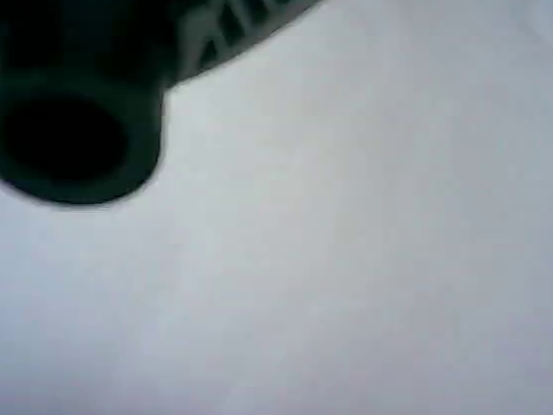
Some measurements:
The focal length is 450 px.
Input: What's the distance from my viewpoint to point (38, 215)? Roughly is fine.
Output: 0.20 metres
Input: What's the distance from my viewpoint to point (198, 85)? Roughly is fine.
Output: 0.18 metres
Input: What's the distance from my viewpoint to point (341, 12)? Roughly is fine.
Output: 0.16 metres
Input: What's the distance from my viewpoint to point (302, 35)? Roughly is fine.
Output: 0.17 metres
